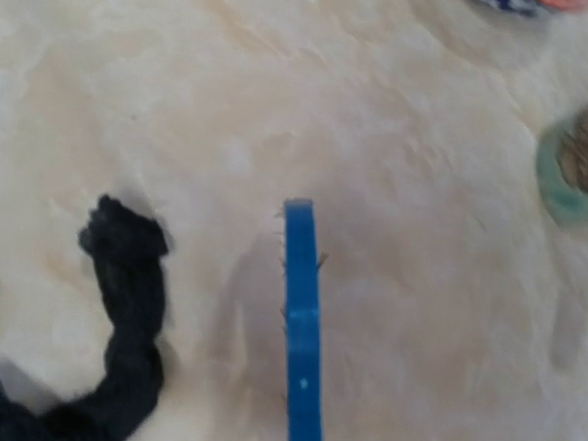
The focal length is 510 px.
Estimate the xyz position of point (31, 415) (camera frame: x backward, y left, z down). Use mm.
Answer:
(-170, 97, 72)

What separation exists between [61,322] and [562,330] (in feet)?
0.834

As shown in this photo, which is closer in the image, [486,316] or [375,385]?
[375,385]

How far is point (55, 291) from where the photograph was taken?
18.1 centimetres

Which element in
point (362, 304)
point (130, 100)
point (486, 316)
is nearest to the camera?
point (130, 100)

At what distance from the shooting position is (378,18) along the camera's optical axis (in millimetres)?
251

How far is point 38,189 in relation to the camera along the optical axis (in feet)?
0.605

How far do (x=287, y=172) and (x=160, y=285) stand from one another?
7.2cm

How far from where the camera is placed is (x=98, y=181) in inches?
7.59

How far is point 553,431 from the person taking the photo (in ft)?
0.833

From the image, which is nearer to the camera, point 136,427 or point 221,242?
point 136,427

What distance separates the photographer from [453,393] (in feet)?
0.768

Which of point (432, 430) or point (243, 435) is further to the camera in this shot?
point (432, 430)

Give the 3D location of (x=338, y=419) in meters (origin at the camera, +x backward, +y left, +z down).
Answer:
(-0.212, -0.019, 0.086)

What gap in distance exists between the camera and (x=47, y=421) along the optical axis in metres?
0.172

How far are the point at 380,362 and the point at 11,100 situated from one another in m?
0.191

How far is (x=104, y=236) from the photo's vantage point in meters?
0.187

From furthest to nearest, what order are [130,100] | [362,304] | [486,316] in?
[486,316] > [362,304] > [130,100]

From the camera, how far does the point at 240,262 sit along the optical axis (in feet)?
0.682

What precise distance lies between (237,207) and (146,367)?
0.073 metres

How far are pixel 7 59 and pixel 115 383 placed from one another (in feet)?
0.446

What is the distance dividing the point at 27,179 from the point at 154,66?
70 mm

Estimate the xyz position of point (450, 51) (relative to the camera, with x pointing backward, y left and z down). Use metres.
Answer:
(-0.264, -0.085, -0.092)
